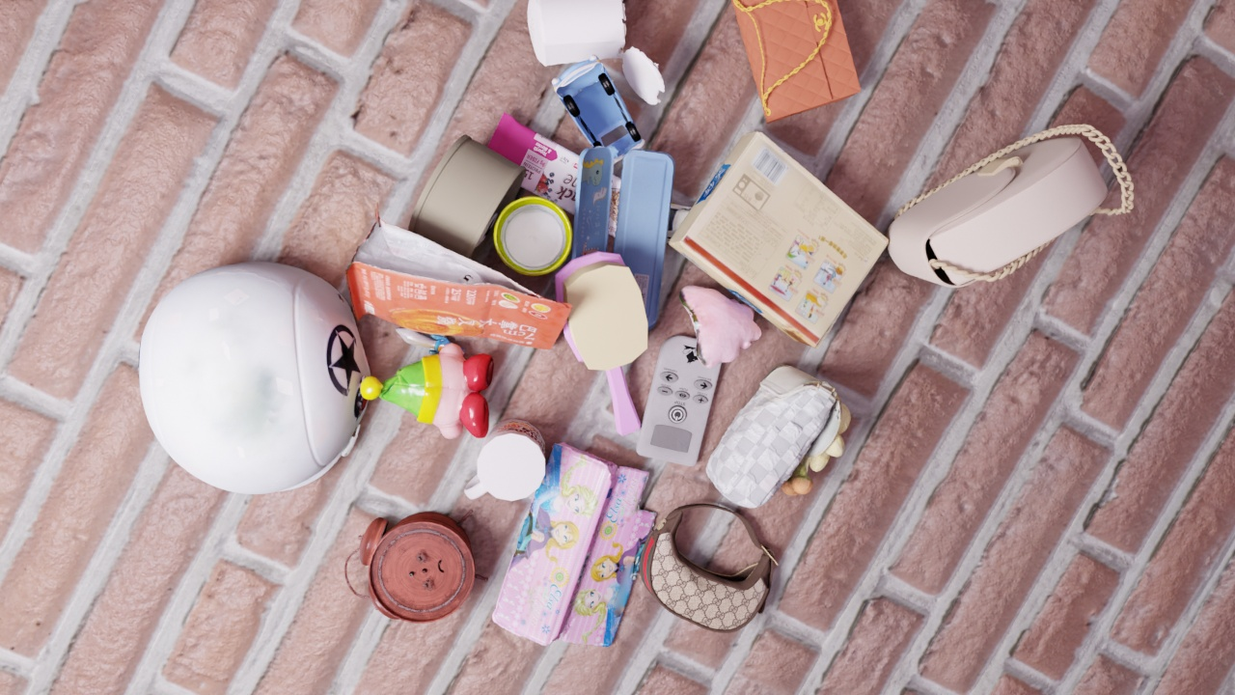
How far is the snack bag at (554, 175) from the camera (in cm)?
101.1
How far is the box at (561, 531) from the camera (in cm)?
104.3
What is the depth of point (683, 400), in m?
1.043
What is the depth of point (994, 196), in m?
0.910
